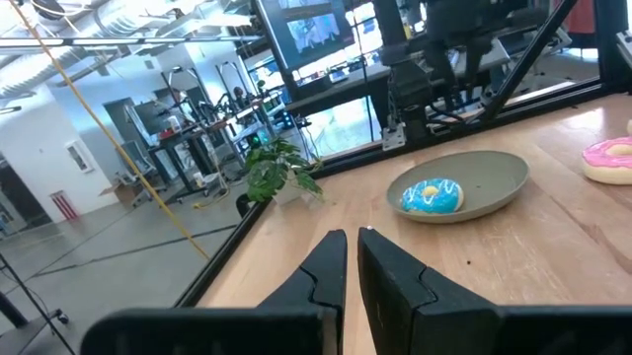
Operator: How far to the left or right of where the gripper is pointing is the tiny blue donut at pixel (433,196)?
[A] left: 144 millimetres
[B] right: 144 millimetres
Robot: [B]
Operator: How far to the side of the end effector does the pink donut at pixel (606,156) lie?
[A] left: 331 millimetres
[B] right: 331 millimetres
Robot: [B]
Operator: Would you say the grey plate at pixel (490,173) is less than 700 millimetres from the gripper's fingertips?
[A] Yes
[B] No
Robot: [A]
Operator: would 100 millimetres of forward travel leave the gripper short of the pink donut at pixel (606,156)
[A] Yes
[B] No
Robot: [A]
Operator: The tiny blue donut at pixel (433,196) is how far from the camera?
[A] 434 millimetres
[B] 241 millimetres
Robot: [A]
